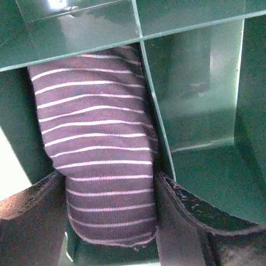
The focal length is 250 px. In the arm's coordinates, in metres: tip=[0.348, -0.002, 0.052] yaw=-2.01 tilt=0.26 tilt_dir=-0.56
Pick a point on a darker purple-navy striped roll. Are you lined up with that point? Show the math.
Darker purple-navy striped roll: at (99, 128)
Spot straight below the gripper: (110, 170)
Gap right in the image ≈ -0.005 m
Gap up in the image ≈ 0.037 m
Image right, in the arm's axes = (cos(yaw), sin(yaw)) = (cos(-2.01), sin(-2.01)) = (-0.425, -0.905)
Image up, in the arm's axes = (-sin(yaw), cos(yaw)) = (0.905, -0.425)
Move = gap right × image right + gap up × image up = -0.005 × (-0.425, -0.905) + 0.037 × (0.905, -0.425) = (0.036, -0.011) m
Target = tip + move = (0.348, -0.002) + (0.036, -0.011) = (0.384, -0.013) m
Distance to move = √(0.036² + (-0.011)²) = 0.038 m
Lined up (within 0.02 m)? 0.038 ≥ 0.02, so no
